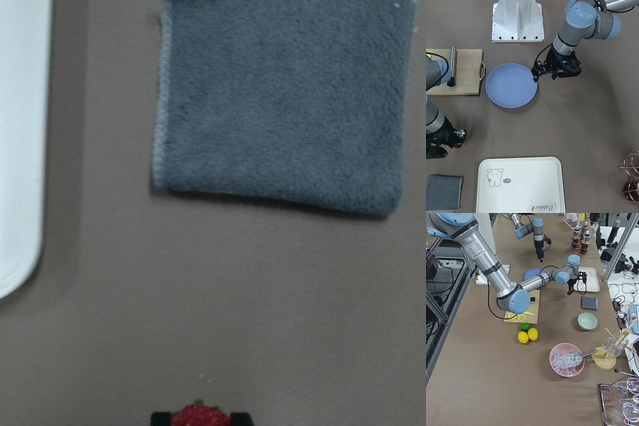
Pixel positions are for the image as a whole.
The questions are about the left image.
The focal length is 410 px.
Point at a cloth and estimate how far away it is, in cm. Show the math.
Pixel: (285, 98)
Edge pixels: (159, 91), (403, 109)
Span in the image = √((403 − 159)² + (109 − 91)²) = 245 px
Actual span ≈ 12.4 cm
Distance = focal length × actual span ÷ span in the image = 410 × 12.4 ÷ 245 = 20.8 cm
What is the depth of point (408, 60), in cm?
21.4
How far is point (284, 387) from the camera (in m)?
0.203
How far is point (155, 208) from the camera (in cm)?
22.1
